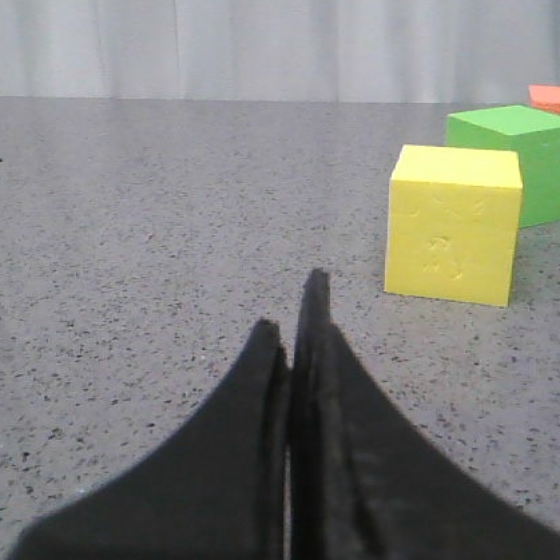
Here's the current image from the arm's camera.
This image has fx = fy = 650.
From the image, the width of the yellow cube located at column 455, row 197 is estimated at 6.0 cm.
